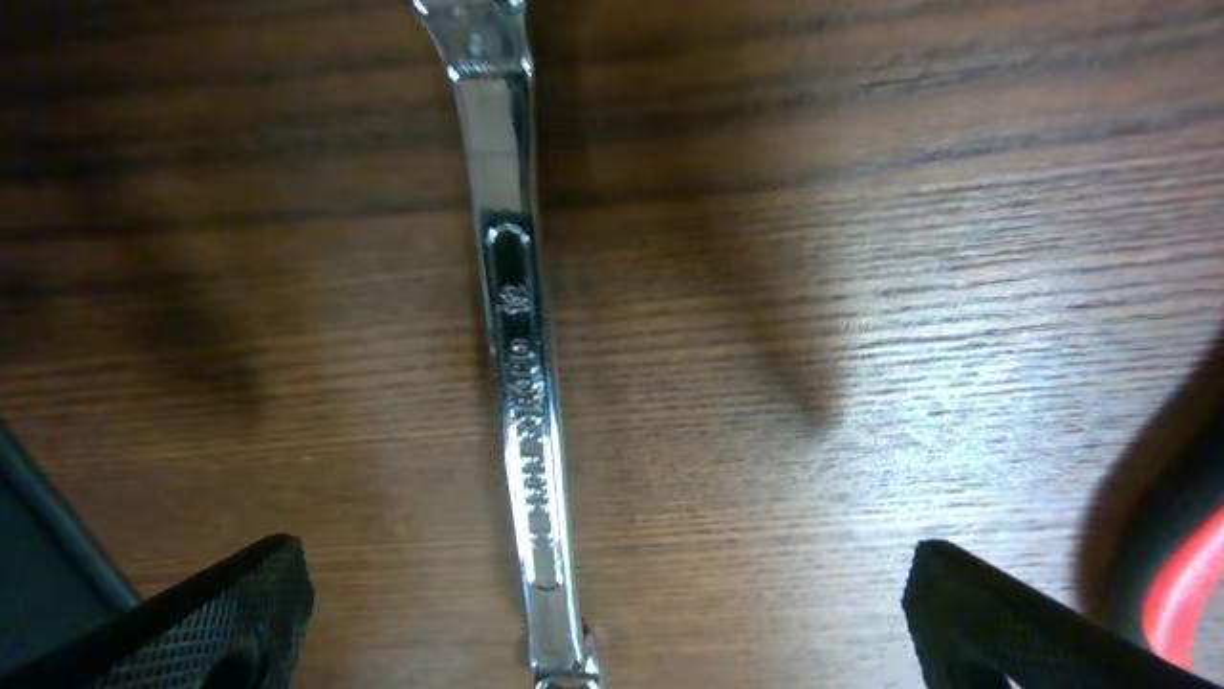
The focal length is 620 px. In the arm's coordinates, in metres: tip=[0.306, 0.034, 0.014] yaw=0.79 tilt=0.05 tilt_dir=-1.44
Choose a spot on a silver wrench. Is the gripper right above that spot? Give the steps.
Silver wrench: pixel (521, 383)
Where the gripper would land: (610, 465)
Error right in the picture ≈ -0.014 m
Error up in the picture ≈ 0.023 m
Picture right, in the arm's axes = (cos(yaw), sin(yaw)) = (cos(0.79), sin(0.79)) = (0.704, 0.710)
Picture up, in the arm's axes = (-sin(yaw), cos(yaw)) = (-0.710, 0.704)
Move = error right × picture right + error up × picture up = -0.014 × (0.704, 0.710) + 0.023 × (-0.710, 0.704) = (-0.026, 0.006) m
Goal = tip + move = (0.306, 0.034) + (-0.026, 0.006) = (0.280, 0.040) m
Length of the move = √((-0.026)² + 0.006²) = 0.027 m
Lined up (within 0.02 m)? 0.027 ≥ 0.02, so no
